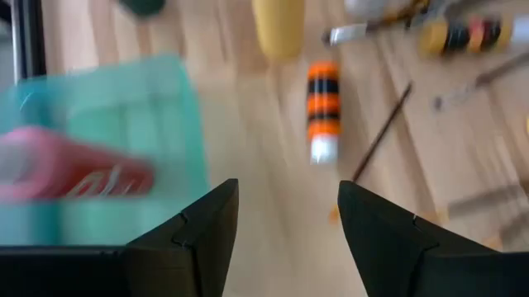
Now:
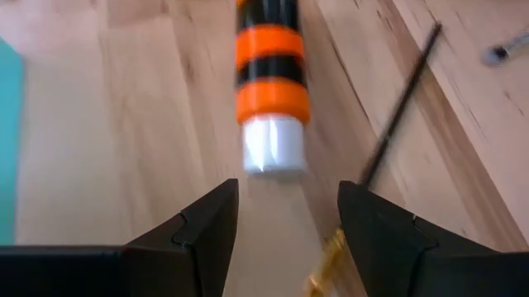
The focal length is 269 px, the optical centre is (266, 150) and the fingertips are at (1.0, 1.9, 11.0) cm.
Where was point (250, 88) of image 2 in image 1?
[315, 122]
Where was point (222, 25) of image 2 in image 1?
[296, 76]
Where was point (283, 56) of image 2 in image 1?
[330, 108]
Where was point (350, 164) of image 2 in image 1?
[356, 156]
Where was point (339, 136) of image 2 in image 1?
[352, 141]
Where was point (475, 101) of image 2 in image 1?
[423, 129]
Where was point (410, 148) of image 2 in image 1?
[386, 151]
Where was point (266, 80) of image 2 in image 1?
[322, 119]
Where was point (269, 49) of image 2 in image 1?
[324, 105]
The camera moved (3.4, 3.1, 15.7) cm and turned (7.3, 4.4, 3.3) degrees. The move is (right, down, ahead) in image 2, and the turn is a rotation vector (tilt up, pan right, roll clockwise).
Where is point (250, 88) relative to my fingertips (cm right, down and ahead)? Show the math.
Match in image 1: (315, 122)
Lens distortion: small
Corrected for the turn = (315, 122) rotated by (-7.3, -4.4, -3.3) degrees = (293, 154)
Parallax in y = 154 - 88 = 66 px
Pixels from centre = 154 - 150 = 4 px
Depth = (focal length · move down - pixels from centre · move ahead) / parallax = (269 · 3.1 - 4 · 15.7) / 66 = (833.9 - 62.8) / 66 = 771.1 / 66 = 11.7 cm
Right of the camera = (x - centre x) · depth / focal length = (250 - 266) · 11.7 / 269 = -0.7 cm
Down from the camera = (y - centre y) · depth / focal length = (88 - 150) · 11.7 / 269 = -2.7 cm
From the fingertips = (right, down, depth) - fingertips = (-0.7, -2.7, 11.7) - (1.0, 1.9, 11.0) = (-1.7, -4.6, 0.7) cm
Would closing now pinch that exact spot? no
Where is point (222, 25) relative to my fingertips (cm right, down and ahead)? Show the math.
Match in image 1: (296, 76)
Lens distortion: small
Corrected for the turn = (296, 76) rotated by (-7.3, -4.4, -3.3) degrees = (271, 111)
Parallax in y = 111 - 25 = 86 px
Pixels from centre = 111 - 150 = -39 px
Depth = (focal length · move down - pixels from centre · move ahead) / parallax = (269 · 3.1 - (-39) · 15.7) / 86 = (833.9 - (-612.3)) / 86 = 1446.2 / 86 = 16.8 cm
Right of the camera ≈ -2.8 cm
Down from the camera ≈ -8.0 cm
From the fingertips = (right, down, depth) - fingertips = (-2.8, -8.0, 16.8) - (1.0, 1.9, 11.0) = (-3.8, -9.9, 5.8) cm
Would closing now pinch that exact spot? no
